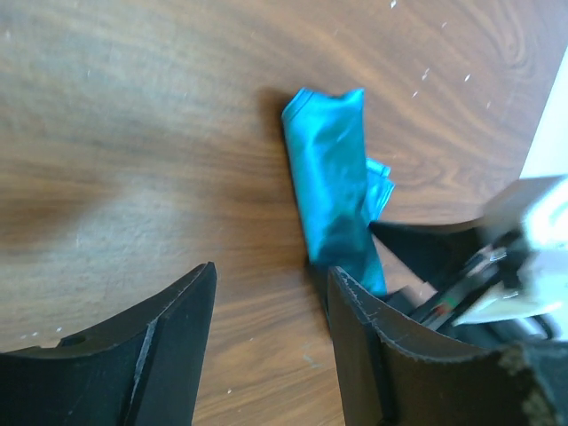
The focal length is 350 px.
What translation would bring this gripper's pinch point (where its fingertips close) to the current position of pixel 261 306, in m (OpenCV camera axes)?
(-0.014, 0.047, 0.124)

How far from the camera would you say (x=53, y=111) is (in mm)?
147

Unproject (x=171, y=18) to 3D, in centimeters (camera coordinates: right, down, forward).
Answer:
(-5.7, -9.6, 16.6)

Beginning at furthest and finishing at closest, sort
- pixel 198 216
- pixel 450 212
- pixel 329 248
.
pixel 450 212, pixel 329 248, pixel 198 216

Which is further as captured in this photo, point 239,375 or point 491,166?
point 491,166

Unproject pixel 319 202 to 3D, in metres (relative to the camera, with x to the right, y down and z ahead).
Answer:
(0.022, -0.009, 0.250)

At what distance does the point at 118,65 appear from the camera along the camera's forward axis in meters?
0.157

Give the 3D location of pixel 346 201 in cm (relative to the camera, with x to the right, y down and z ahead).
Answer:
(4.3, -1.1, 26.0)

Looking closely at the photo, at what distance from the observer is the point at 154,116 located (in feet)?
0.575

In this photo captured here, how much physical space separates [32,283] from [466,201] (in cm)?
50.6

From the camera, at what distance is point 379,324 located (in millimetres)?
84

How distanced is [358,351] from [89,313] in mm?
158

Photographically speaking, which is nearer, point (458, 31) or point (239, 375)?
point (239, 375)

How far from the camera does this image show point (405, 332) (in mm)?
79

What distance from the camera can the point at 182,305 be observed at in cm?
10.0

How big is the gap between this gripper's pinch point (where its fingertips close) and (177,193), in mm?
82

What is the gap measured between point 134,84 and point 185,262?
0.342 feet

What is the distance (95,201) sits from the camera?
0.169 meters

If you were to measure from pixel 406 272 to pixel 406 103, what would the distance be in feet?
0.700

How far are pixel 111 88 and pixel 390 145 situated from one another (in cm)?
24.3

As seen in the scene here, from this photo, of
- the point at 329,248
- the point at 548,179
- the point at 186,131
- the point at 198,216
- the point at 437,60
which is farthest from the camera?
the point at 437,60

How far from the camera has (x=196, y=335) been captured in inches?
4.62

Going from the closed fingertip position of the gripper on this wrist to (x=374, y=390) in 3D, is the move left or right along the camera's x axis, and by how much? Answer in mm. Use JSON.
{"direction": "right", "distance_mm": 26}

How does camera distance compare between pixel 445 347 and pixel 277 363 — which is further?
pixel 277 363

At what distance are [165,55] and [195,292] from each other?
0.122 m

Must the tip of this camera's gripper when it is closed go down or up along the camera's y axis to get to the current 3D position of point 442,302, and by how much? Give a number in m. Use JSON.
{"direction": "down", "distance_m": 0.021}

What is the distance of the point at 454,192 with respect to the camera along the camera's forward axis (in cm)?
45.9
